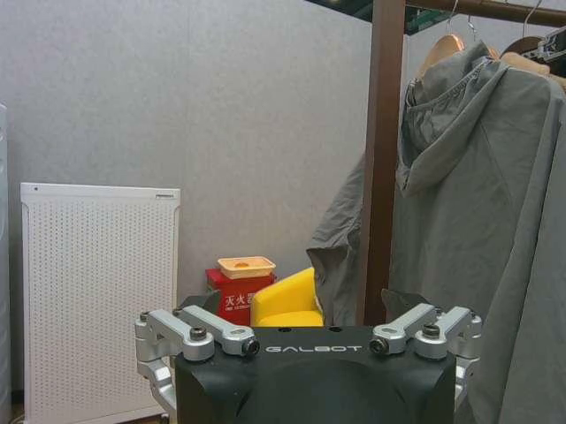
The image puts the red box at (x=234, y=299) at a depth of 1.8 m.
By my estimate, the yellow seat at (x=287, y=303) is 1.9 m from the camera.
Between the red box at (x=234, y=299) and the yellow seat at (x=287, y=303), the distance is 0.3 m.
